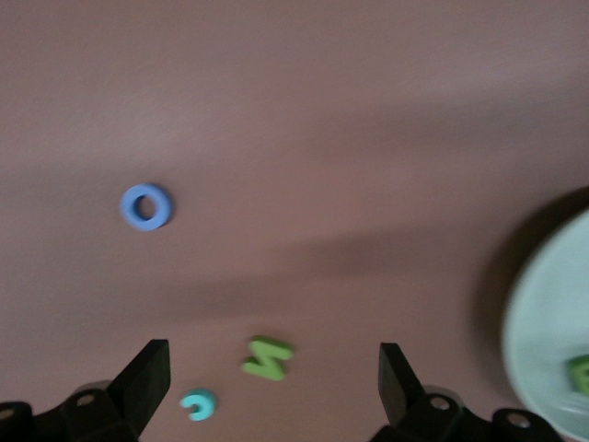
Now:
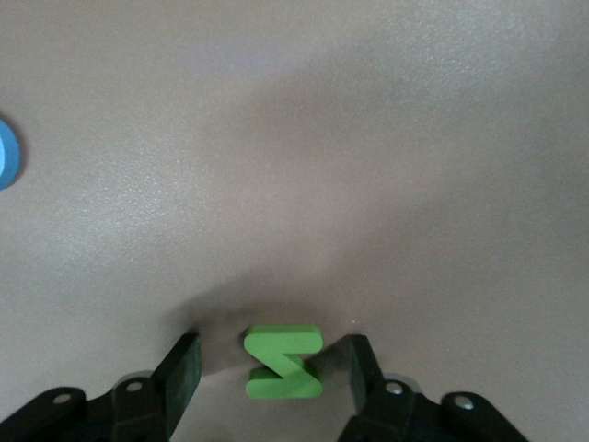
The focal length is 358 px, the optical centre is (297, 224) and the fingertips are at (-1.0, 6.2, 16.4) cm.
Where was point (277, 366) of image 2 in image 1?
[263, 360]
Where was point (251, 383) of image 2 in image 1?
[245, 364]
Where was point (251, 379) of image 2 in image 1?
[245, 362]
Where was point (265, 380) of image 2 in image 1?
[254, 364]
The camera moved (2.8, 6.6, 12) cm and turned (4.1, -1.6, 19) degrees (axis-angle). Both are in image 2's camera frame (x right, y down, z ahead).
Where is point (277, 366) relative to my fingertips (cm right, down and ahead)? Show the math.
Same point in image 1: (263, 360)
Lens distortion: small
Corrected for the turn = (263, 360) rotated by (-4.1, 1.6, -19) degrees = (324, 392)
Disparity in x = 324 − 277 = 47 px
Pixels from centre = 324 − 297 = 27 px
Depth = (focal length × move right − pixels from centre × move ahead) / disparity = (358 × 2.8 − 27 × 12) / 47 = (1002.4 − 324) / 47 = 678.4 / 47 = 14.4 cm
Right of the camera = (x − centre x) × depth / focal length = (277 − 297) × 14.4 / 358 = -0.8 cm
Down from the camera = (y − centre y) × depth / focal length = (366 − 224) × 14.4 / 358 = 5.7 cm
Offset = (right, down, depth) − fingertips = (-0.8, 5.7, 14.4) − (-1.0, 6.2, 16.4) = (0.2, -0.5, -2.0) cm
Between the fingers? yes
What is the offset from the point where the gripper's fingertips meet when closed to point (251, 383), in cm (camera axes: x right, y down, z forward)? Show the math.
Same point in image 1: (245, 364)
Lens distortion: small
Corrected for the turn = (245, 364) rotated by (-4.1, 1.6, -19) degrees = (308, 402)
Disparity in x = 308 − 251 = 57 px
Pixels from centre = 308 − 297 = 11 px
Depth = (focal length × move right − pixels from centre × move ahead) / disparity = (358 × 2.8 − 11 × 12) / 57 = (1002.4 − 132) / 57 = 870.4 / 57 = 15.3 cm
Right of the camera = (x − centre x) × depth / focal length = (251 − 297) × 15.3 / 358 = -2.0 cm
Down from the camera = (y − centre y) × depth / focal length = (383 − 224) × 15.3 / 358 = 6.8 cm
Offset = (right, down, depth) − fingertips = (-2.0, 6.8, 15.3) − (-1.0, 6.2, 16.4) = (-1.0, 0.6, -1.1) cm
Between the fingers? yes
